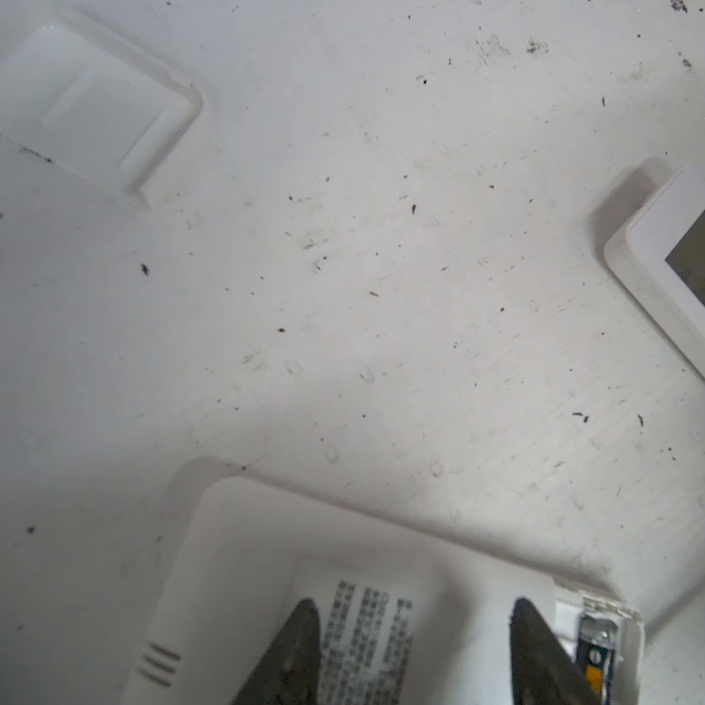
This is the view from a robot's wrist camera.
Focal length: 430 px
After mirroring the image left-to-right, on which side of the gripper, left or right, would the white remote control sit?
Right.
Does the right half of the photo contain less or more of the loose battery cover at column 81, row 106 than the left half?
Less.
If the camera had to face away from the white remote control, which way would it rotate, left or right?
Right.
